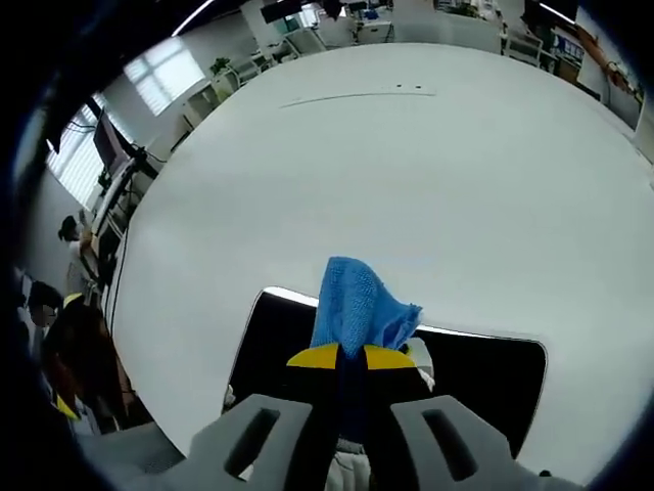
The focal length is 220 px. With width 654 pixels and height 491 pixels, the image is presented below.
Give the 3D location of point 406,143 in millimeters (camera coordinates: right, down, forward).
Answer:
(78, -120, 217)

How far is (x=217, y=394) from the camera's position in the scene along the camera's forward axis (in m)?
0.137

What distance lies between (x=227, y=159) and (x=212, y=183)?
0.192ft

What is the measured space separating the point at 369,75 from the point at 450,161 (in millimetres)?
349

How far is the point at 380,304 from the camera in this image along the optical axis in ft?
0.373

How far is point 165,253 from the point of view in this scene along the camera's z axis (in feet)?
0.820

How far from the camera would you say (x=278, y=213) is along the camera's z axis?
8.38 inches

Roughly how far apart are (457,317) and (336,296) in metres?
0.084

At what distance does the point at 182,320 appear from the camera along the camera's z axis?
7.24 inches

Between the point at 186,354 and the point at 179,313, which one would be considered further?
the point at 179,313

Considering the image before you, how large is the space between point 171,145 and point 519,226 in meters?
4.919

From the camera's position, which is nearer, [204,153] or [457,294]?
[457,294]

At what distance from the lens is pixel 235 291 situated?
182 mm

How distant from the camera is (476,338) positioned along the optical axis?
0.110m

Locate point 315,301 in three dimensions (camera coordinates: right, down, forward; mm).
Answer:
(-17, 39, 155)

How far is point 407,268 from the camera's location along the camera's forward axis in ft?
0.499

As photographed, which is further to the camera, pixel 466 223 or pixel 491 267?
pixel 466 223
